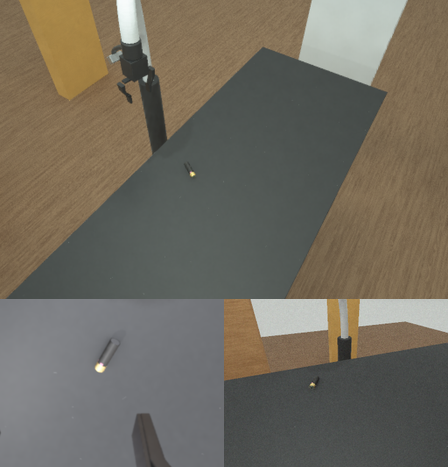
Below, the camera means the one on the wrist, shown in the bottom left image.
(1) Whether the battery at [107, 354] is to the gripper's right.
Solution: Yes
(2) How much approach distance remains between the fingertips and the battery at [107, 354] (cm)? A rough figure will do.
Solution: 25 cm
